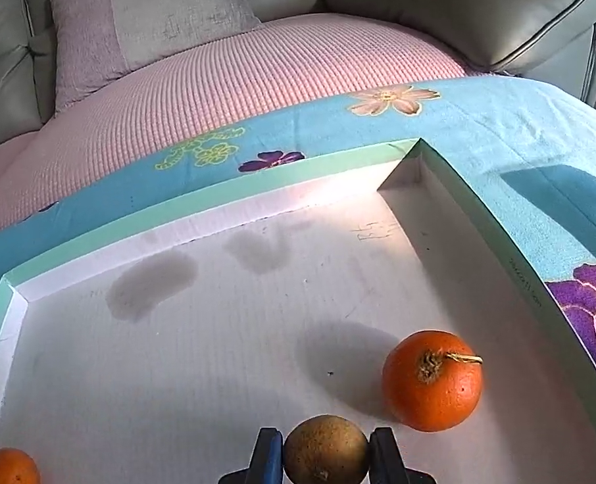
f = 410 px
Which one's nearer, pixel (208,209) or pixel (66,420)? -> pixel (66,420)
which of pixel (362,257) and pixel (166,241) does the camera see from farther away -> pixel (166,241)
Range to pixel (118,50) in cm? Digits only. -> 62.7
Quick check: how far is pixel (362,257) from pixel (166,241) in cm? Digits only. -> 12.0
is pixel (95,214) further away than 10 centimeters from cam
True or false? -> true
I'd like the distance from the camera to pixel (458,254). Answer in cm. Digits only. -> 19.2
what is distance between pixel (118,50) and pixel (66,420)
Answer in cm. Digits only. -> 67.3
